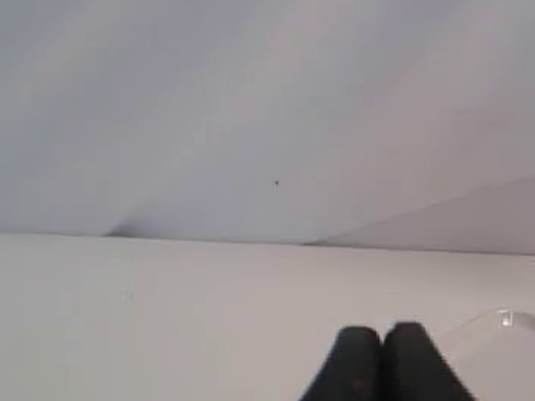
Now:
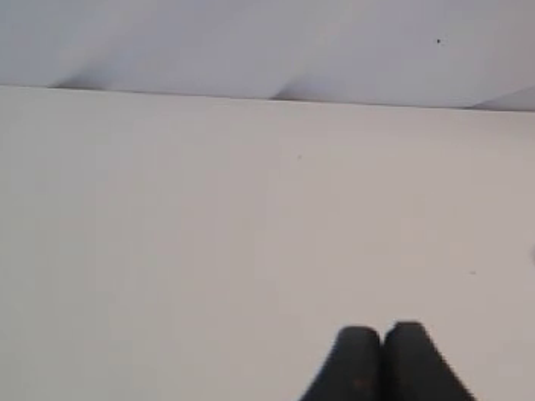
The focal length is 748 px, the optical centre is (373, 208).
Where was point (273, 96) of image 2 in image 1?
[108, 233]
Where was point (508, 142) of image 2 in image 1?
[344, 279]
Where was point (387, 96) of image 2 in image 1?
[227, 233]
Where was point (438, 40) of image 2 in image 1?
[276, 181]
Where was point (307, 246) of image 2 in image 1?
[134, 393]
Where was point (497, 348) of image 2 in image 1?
out of view
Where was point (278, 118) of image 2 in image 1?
[112, 255]
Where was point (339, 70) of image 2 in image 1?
[178, 208]
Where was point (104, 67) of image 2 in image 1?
out of view
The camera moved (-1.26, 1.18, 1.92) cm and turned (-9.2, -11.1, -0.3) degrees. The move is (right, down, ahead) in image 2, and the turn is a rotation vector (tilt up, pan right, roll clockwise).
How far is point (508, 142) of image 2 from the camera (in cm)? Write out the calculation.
In image 1: (344, 279)
Lens distortion: small
With the camera's turn undone = (344, 279) rotated by (9.2, 11.1, 0.3) degrees = (490, 159)
Parallax in x = 490 − 508 = -18 px
Pixels from centre = 490 − 373 = 117 px
Depth = (focal length × move right − pixels from centre × move ahead) / parallax = (748 × (-1.26) − 117 × 1.92) / (-18) = (-942.48 − 224.64) / (-18) = -1167.12 / (-18) = 64.8 cm
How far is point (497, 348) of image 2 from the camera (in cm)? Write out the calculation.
In image 1: out of view, so can't triangulate
Depth ≈ 40.9 cm
